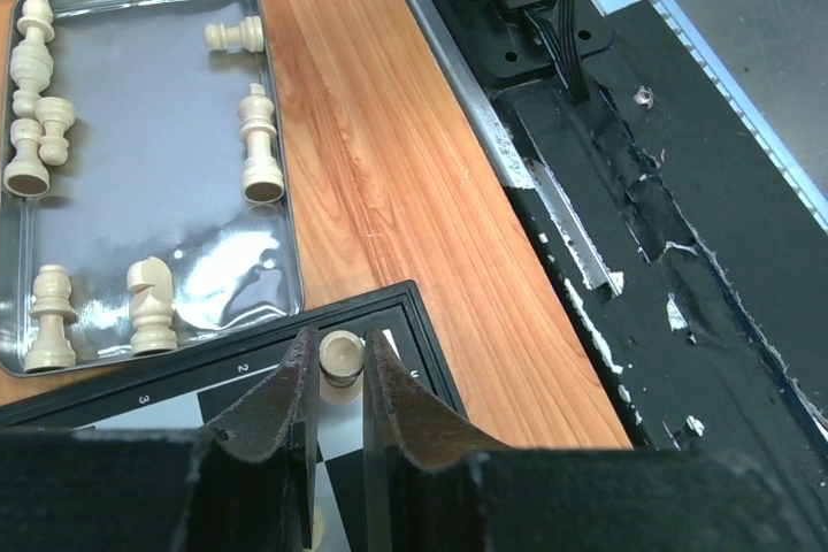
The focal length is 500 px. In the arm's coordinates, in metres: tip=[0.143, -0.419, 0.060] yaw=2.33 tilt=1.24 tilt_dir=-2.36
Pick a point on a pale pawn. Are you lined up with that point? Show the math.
Pale pawn: at (340, 360)
Where the gripper would land if it went straight down: (351, 368)
Error right in the image ≈ -0.001 m
Error up in the image ≈ -0.006 m
Image right, in the arm's axes = (cos(yaw), sin(yaw)) = (cos(2.33), sin(2.33)) = (-0.688, 0.725)
Image up, in the arm's axes = (-sin(yaw), cos(yaw)) = (-0.725, -0.688)
Move = error right × image right + error up × image up = -0.001 × (-0.688, 0.725) + (-0.006) × (-0.725, -0.688) = (0.005, 0.003) m
New position = tip + move = (0.143, -0.419) + (0.005, 0.003) = (0.148, -0.416) m
Length of the move = √(0.005² + 0.003²) = 0.006 m
Lined up (within 0.02 m)? 0.006 < 0.02, so yes
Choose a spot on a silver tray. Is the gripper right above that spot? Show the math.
Silver tray: at (152, 151)
Where the gripper would land if it went straight down: (351, 368)
Error right in the image ≈ -0.092 m
Error up in the image ≈ 0.098 m
Image right, in the arm's axes = (cos(yaw), sin(yaw)) = (cos(2.33), sin(2.33)) = (-0.688, 0.725)
Image up, in the arm's axes = (-sin(yaw), cos(yaw)) = (-0.725, -0.688)
Move = error right × image right + error up × image up = -0.092 × (-0.688, 0.725) + 0.098 × (-0.725, -0.688) = (-0.008, -0.134) m
New position = tip + move = (0.143, -0.419) + (-0.008, -0.134) = (0.135, -0.553) m
Length of the move = √((-0.008)² + (-0.134)²) = 0.134 m
Lined up (within 0.02 m)? 0.134 ≥ 0.02, so no
